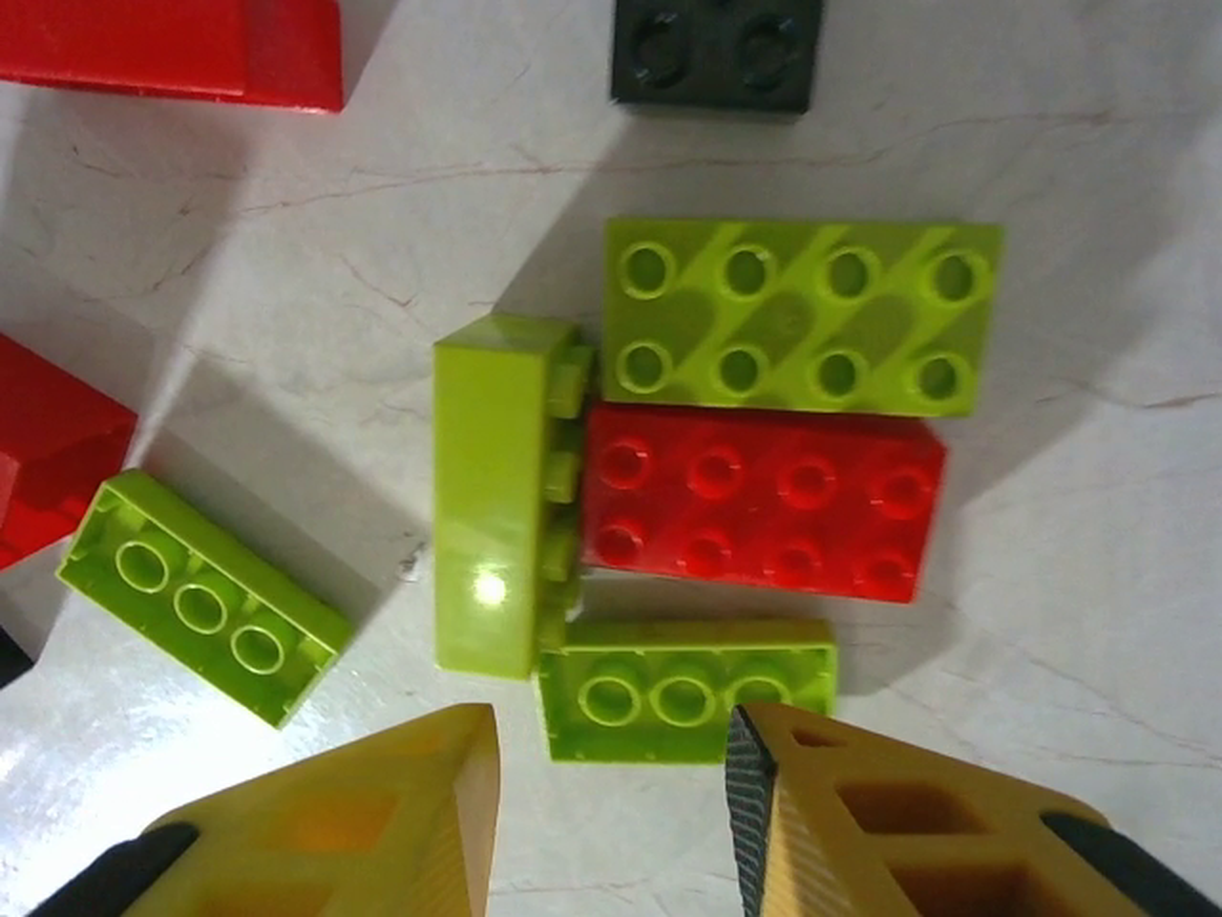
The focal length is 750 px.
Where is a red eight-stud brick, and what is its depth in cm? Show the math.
Pixel: (764, 501)
Endpoints: (583, 478), (934, 514)
Size in pixels = √((934 − 583)² + (514 − 478)²) = 353 px
Actual size ≈ 6.2 cm
Distance = focal length × actual size ÷ size in pixels = 750 × 6.2 ÷ 353 = 13.2 cm
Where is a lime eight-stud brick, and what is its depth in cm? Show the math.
Pixel: (802, 314)
Endpoints: (602, 314), (989, 320)
Size in pixels = √((989 − 602)² + (320 − 314)²) = 387 px
Actual size ≈ 6.3 cm
Distance = focal length × actual size ÷ size in pixels = 750 × 6.3 ÷ 387 = 12.2 cm
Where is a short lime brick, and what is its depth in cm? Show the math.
Pixel: (688, 688)
Endpoints: (541, 693), (835, 693)
Size in pixels = 835 − 541 = 294 px
Actual size ≈ 6.3 cm
Distance = focal length × actual size ÷ size in pixels = 750 × 6.3 ÷ 294 = 16.1 cm
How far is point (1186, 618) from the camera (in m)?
0.152
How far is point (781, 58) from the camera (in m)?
0.110
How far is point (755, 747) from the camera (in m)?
0.078
